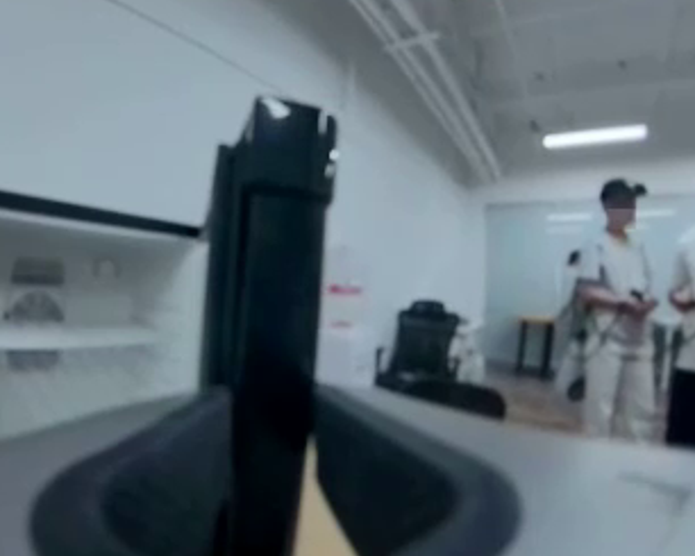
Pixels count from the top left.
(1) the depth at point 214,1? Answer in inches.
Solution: Roughly 48.3 inches from the viewpoint.
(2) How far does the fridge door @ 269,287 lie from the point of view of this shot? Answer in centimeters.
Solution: I'd say 11.0 centimeters.
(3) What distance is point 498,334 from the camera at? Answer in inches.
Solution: The camera is 193.8 inches from point 498,334.
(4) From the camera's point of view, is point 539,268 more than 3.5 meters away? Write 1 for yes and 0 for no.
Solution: 1
